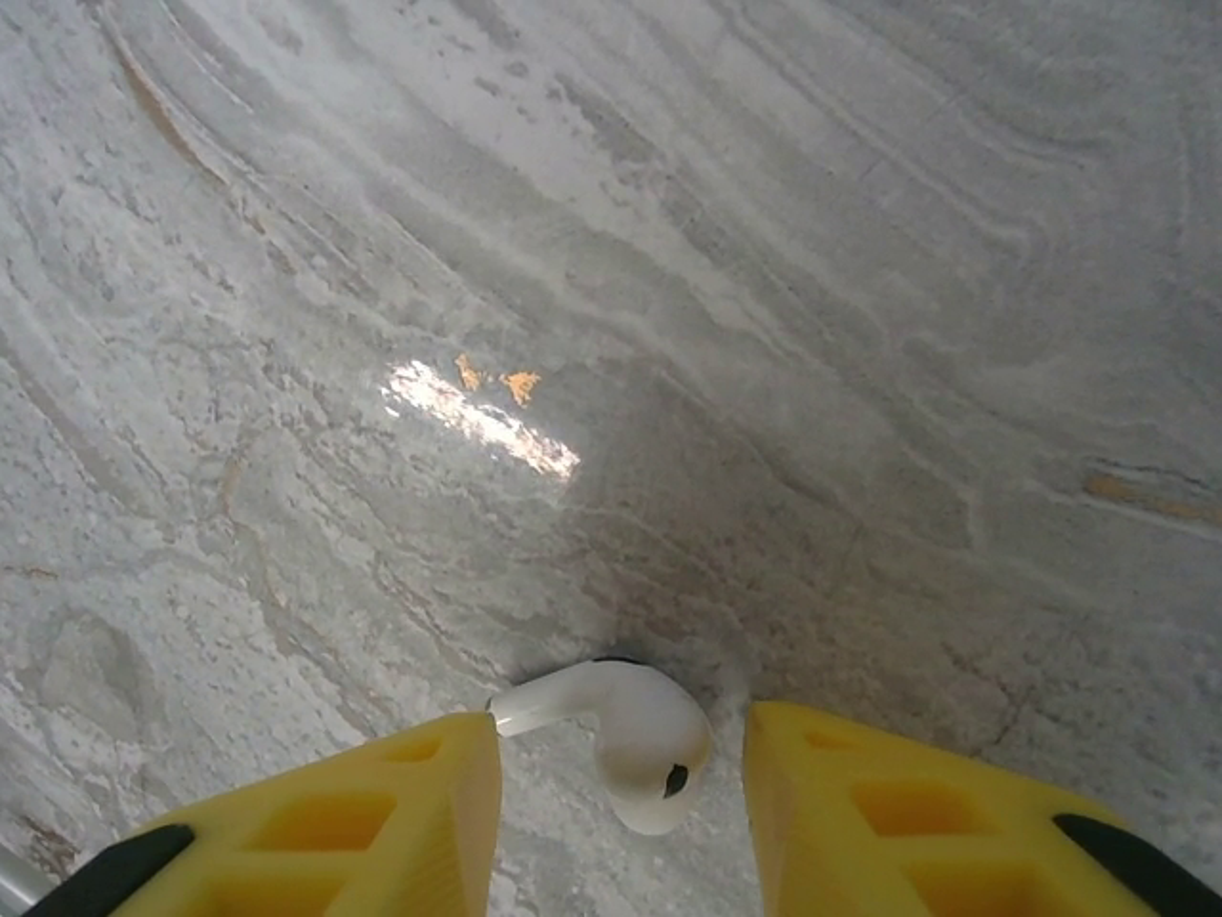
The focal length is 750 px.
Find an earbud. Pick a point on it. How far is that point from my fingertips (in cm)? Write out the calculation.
Where the fingertips would meet: at (622, 741), depth ~ 9.4 cm
Earbud: at (655, 734), depth ~ 9.6 cm
Ahead = object depth - fingertip depth = 9.6 - 9.4 = 0.2 cm
Right of the fingertips ~ 0.4 cm
Down from the fingertips ~ 0.0 cm
Distance = sqrt(ahead**2 + right**2 + down**2) = sqrt(0.2**2 + 0.4**2 + 0.0**2) = 0.4 cm
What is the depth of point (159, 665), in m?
0.138
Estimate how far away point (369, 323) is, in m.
0.101
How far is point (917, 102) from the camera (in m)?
0.073
